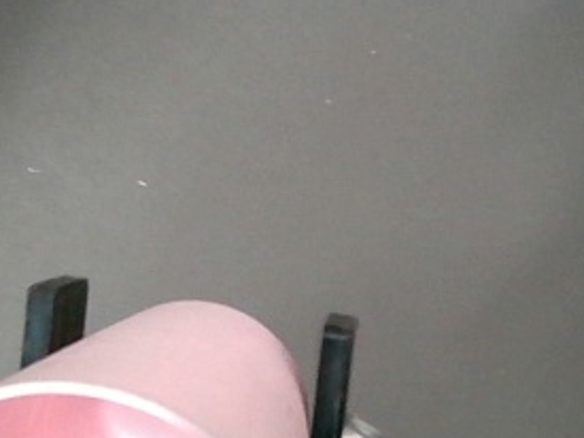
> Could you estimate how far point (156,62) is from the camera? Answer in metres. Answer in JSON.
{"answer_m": 0.534}
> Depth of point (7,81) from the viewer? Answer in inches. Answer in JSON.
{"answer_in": 21.8}
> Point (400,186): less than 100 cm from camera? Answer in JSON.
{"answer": true}
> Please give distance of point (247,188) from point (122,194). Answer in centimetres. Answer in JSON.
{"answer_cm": 8.8}
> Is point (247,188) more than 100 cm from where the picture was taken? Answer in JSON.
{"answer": false}
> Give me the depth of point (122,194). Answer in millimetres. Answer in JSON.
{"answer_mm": 568}
